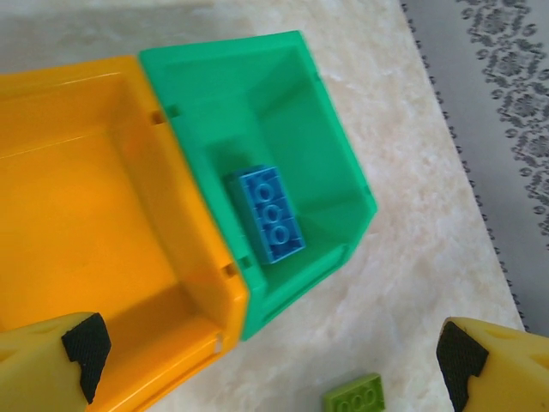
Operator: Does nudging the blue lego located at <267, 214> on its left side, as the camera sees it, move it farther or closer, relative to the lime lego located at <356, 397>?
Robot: Closer.
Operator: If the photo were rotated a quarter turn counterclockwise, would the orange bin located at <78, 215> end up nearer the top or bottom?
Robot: Bottom.
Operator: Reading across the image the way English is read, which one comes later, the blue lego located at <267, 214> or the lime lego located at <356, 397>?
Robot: The lime lego.
